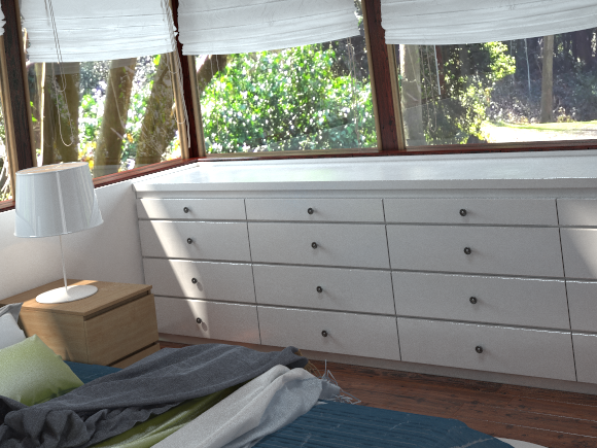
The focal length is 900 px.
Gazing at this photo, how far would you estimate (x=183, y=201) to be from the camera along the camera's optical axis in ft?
15.7

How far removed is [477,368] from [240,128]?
6.79 ft

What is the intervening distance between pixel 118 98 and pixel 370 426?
2741 mm

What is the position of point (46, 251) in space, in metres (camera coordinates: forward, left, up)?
(4.48, 1.25, -0.14)

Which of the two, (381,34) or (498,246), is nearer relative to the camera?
(498,246)

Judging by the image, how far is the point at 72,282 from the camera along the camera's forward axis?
442 centimetres

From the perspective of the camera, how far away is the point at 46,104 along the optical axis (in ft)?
15.1

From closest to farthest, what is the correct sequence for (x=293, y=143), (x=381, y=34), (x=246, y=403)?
(x=246, y=403) → (x=381, y=34) → (x=293, y=143)

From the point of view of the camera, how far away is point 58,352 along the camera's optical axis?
401 centimetres

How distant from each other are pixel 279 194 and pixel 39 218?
118 cm

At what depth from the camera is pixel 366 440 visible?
2.93 metres

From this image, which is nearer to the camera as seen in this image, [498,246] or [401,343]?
[498,246]

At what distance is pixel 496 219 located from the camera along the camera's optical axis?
12.7 feet

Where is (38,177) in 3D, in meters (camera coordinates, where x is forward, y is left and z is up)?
(3.93, 1.14, 0.20)

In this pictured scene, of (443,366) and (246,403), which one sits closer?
(246,403)

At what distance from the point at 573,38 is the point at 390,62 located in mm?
952

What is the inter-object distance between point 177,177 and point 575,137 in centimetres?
211

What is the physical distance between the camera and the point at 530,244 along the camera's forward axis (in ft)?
12.5

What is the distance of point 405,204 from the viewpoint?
13.4 ft

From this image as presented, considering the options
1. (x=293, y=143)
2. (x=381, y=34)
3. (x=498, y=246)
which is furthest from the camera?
(x=293, y=143)

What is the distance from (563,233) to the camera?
3.74 m

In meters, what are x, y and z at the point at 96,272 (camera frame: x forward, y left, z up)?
(4.77, 1.06, -0.25)

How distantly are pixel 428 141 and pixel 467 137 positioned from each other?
0.22 meters
